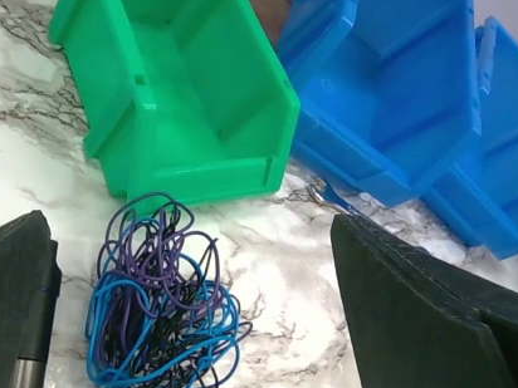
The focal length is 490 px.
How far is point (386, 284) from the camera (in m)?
0.105
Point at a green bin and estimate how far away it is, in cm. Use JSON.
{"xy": [191, 103], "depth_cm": 38.0}
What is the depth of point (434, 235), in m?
0.485
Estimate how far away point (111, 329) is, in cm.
24.6
